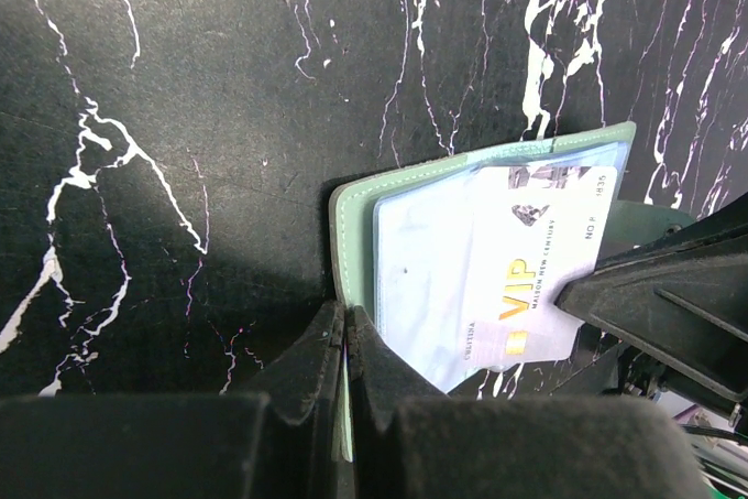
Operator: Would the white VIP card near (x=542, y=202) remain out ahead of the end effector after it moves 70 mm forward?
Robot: no
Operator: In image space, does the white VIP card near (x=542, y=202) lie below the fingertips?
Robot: no
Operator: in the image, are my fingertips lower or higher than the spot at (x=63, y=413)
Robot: higher
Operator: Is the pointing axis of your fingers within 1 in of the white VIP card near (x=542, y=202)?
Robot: no
